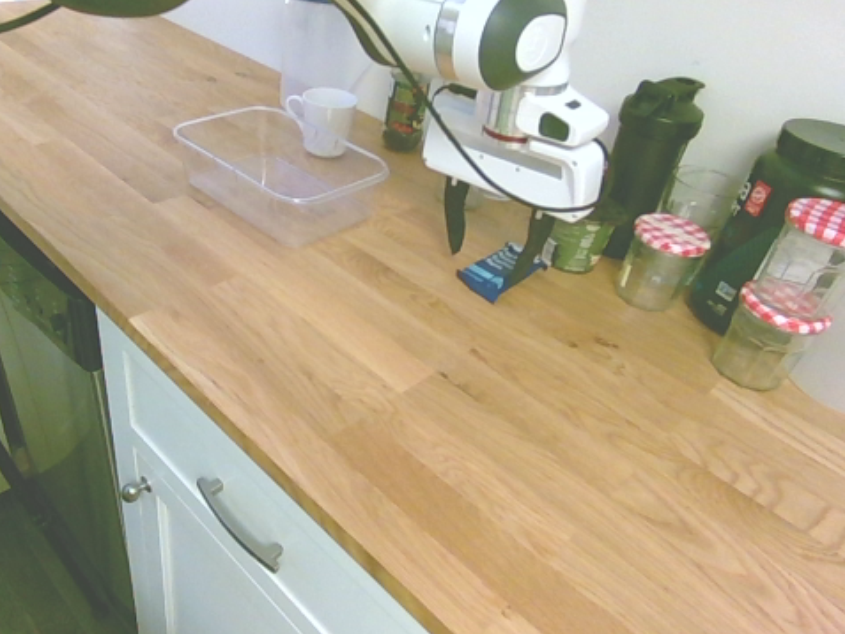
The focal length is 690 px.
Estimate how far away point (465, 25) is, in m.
0.555
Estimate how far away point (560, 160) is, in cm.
66.5
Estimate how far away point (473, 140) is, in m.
0.732
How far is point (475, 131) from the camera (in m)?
0.723
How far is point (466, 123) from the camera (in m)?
0.726
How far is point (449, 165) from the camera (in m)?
0.764
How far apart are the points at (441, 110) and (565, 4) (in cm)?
18.6
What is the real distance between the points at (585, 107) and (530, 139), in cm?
5.9
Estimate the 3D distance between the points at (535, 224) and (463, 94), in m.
0.158
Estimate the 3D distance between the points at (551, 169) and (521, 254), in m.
0.104
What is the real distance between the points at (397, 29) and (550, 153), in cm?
18.9
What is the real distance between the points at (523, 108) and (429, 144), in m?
0.140
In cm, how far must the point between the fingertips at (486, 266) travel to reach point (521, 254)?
6.2
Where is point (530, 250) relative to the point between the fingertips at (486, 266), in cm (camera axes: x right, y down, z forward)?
3.3, -1.2, -6.5
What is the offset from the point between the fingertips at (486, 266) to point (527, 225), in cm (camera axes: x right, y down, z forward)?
2.6, -3.7, -7.4
